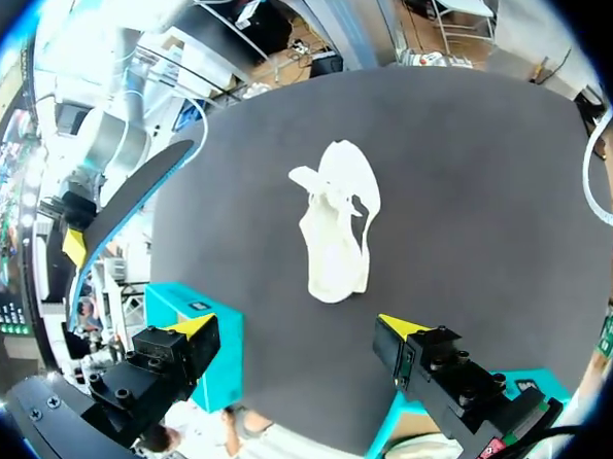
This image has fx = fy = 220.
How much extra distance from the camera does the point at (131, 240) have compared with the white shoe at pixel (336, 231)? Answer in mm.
About 1506 millimetres
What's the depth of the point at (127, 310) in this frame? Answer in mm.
About 2138 millimetres
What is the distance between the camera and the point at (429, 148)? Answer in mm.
About 348 millimetres
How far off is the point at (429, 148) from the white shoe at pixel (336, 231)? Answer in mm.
About 244 millimetres
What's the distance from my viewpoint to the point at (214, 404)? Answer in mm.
About 403 millimetres
